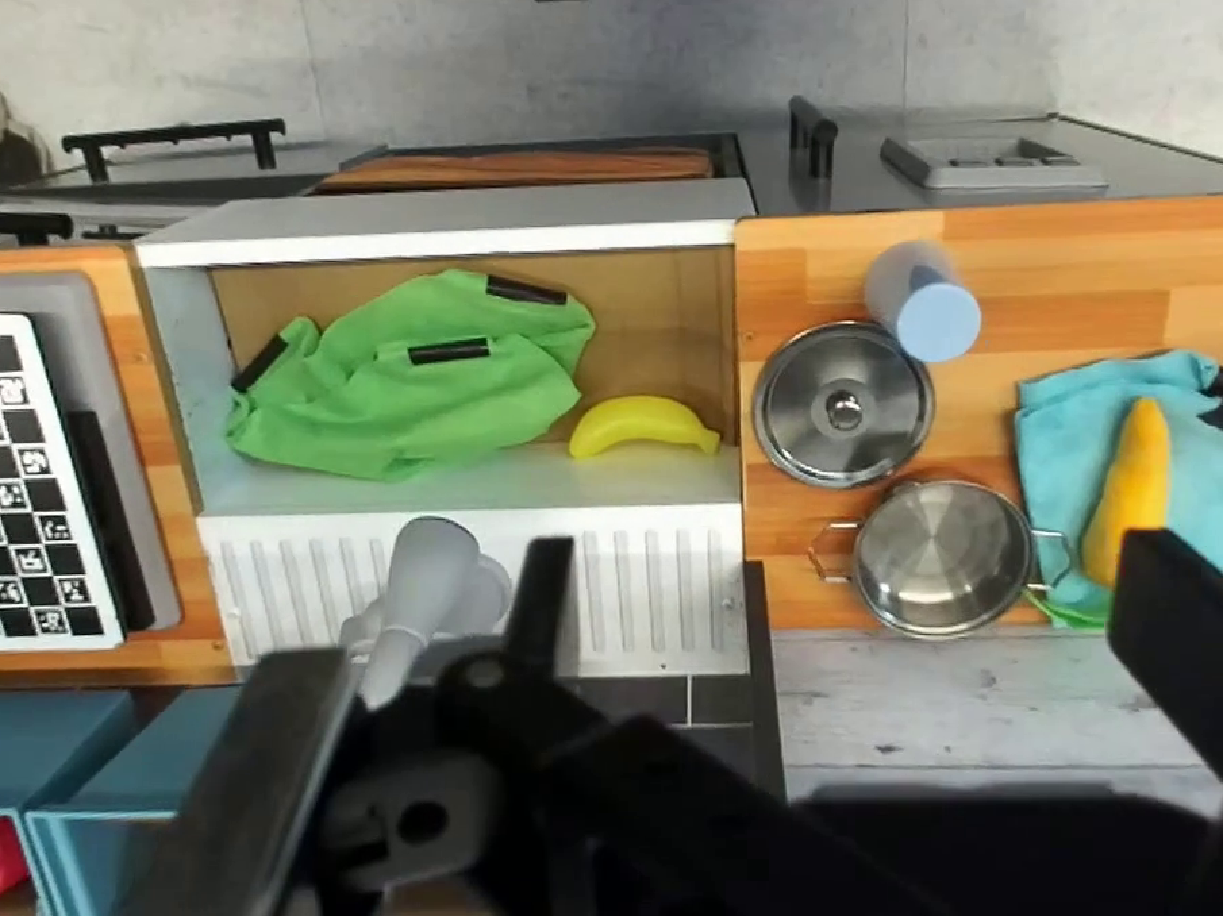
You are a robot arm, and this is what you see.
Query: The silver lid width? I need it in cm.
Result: 9.9 centimeters.
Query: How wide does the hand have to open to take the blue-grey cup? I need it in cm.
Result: 4.0 centimeters.
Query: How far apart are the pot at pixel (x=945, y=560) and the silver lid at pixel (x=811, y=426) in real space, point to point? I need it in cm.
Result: 10.9 centimeters.
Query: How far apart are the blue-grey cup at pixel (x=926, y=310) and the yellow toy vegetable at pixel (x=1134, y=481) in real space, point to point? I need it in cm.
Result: 15.6 centimeters.
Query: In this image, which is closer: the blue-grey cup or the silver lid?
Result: The blue-grey cup.
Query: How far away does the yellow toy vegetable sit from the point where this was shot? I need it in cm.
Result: 50.9 centimeters.
